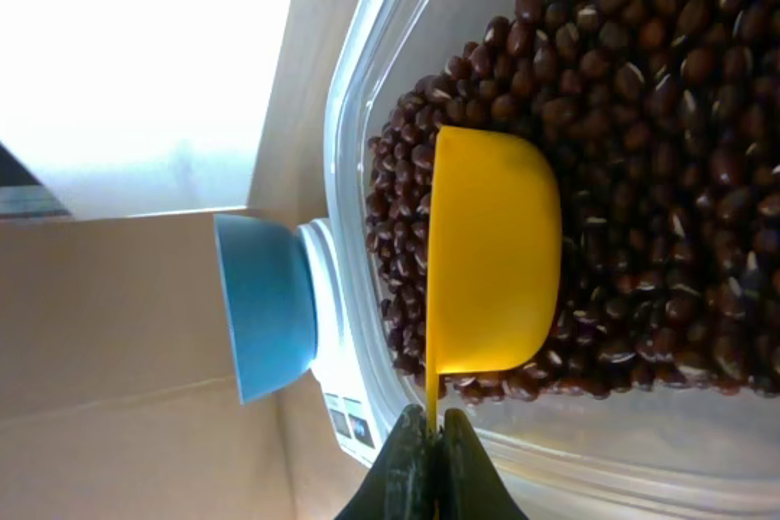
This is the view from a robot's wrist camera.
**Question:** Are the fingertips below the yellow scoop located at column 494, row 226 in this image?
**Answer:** yes

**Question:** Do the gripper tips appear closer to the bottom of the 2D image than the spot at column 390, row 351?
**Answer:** yes

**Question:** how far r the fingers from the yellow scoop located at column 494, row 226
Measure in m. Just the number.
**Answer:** 0.044

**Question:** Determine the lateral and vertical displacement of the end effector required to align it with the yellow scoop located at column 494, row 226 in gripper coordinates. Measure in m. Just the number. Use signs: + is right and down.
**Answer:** (0.012, -0.035)

